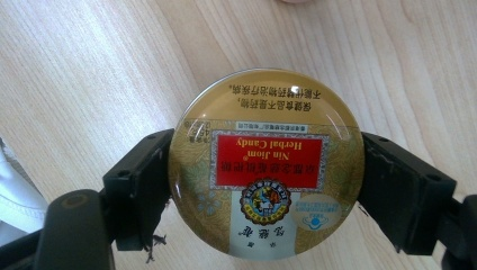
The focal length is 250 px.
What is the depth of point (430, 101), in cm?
16.7
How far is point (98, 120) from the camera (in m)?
0.146
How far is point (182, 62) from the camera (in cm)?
14.6
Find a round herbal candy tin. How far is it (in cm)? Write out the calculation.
Position in the image: (267, 152)
Edges: (169, 164), (362, 164)
Span in pixels = 362 - 169 = 193 px
Physical span: about 6.7 cm
Depth = focal length * physical span / span in pixels = 250 * 6.7 / 193 = 8.7 cm
